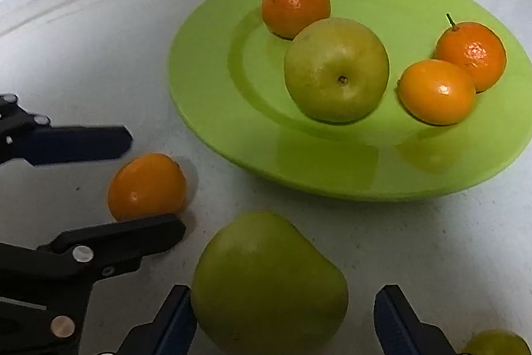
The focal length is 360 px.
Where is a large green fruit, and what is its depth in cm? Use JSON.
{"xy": [268, 297], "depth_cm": 9.3}
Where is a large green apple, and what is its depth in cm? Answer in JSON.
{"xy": [337, 70], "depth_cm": 14.4}
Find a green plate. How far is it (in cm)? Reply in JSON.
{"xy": [229, 96], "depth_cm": 17.8}
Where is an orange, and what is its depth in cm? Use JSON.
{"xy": [295, 3], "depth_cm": 19.1}
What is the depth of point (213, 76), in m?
0.186
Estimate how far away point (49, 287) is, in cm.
9.1
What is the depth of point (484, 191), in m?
0.155
